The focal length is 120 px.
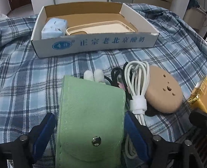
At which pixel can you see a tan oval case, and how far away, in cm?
[164,92], 14.4 cm

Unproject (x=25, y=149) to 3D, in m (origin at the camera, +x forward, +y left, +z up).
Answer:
(0.055, 0.050, -0.044)

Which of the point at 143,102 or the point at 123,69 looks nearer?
the point at 143,102

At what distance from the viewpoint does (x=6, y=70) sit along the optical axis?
0.155m

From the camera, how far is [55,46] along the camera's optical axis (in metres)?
0.166

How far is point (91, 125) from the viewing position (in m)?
0.098

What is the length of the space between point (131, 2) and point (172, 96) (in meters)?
1.086

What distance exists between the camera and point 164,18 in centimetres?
31.4

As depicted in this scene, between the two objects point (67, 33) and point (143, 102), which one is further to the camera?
point (67, 33)

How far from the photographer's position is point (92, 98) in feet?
0.361

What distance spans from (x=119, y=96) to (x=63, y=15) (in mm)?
292

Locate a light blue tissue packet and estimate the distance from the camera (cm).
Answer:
[54,28], 18.2 cm

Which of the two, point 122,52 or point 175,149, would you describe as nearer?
point 175,149

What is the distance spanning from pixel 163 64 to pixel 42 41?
22.1 cm

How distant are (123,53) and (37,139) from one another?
0.631 feet

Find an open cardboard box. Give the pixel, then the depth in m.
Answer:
(95, 44), 0.189 m

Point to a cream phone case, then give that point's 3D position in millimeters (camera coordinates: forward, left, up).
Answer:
(101, 28), at (248, 2, 127)

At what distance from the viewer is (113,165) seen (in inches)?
3.63

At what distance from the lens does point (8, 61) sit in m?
0.166

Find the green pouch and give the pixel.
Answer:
(90, 124)

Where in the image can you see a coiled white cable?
[137,88]

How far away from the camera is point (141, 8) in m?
0.330

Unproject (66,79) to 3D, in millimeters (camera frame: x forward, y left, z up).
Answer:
(113, 37, 4)
